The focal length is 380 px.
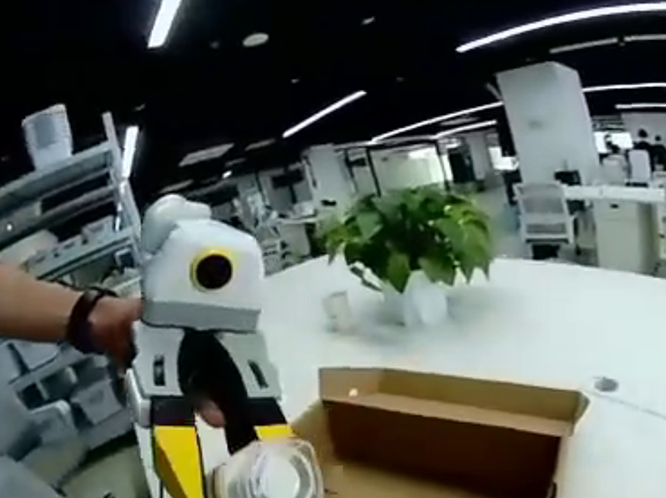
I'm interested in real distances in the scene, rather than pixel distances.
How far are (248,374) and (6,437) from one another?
1816mm

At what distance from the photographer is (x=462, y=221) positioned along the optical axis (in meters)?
0.760

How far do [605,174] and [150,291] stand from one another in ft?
17.621

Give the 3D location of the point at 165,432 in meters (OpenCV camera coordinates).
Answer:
(-0.076, 0.080, 0.145)

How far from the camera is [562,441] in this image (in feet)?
0.846

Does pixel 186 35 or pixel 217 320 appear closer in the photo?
pixel 217 320

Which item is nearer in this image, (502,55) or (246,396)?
(246,396)

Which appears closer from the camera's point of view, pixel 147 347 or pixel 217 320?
pixel 147 347

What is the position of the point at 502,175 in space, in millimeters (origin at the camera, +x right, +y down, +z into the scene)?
(2550, -1240, 5393)

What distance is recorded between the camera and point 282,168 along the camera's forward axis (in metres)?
6.214

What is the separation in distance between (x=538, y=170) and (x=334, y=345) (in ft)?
16.525

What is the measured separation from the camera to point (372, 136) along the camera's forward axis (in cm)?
607.7

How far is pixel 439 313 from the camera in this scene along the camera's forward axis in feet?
2.735

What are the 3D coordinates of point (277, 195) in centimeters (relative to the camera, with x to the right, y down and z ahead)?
(-88.7, -89.0, 618.3)

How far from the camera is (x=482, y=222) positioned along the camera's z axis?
786 mm

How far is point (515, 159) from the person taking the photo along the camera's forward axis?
5154 millimetres

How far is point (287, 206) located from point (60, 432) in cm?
512.9

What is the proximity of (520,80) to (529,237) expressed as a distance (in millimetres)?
2953

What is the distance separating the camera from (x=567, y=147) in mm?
4371

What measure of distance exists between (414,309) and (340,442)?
16.82 inches

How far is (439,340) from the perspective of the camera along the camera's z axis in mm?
722

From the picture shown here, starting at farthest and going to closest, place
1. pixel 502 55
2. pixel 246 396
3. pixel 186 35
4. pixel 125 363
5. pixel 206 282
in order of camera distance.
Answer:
pixel 502 55 > pixel 186 35 > pixel 125 363 > pixel 206 282 > pixel 246 396

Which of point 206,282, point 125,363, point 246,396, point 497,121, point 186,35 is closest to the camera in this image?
point 246,396
